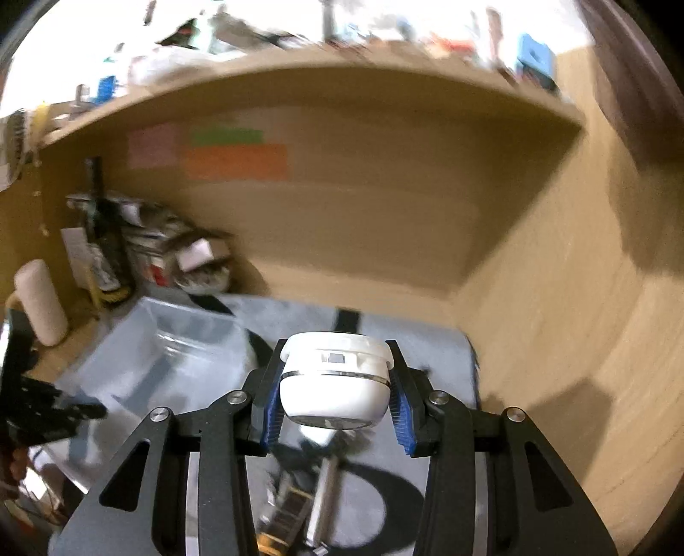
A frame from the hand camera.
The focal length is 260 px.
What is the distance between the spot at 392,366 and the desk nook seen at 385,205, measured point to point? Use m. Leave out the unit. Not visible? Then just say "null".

0.347

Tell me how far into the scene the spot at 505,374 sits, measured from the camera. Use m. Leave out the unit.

0.243

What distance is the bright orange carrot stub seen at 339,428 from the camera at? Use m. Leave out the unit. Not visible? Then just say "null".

null

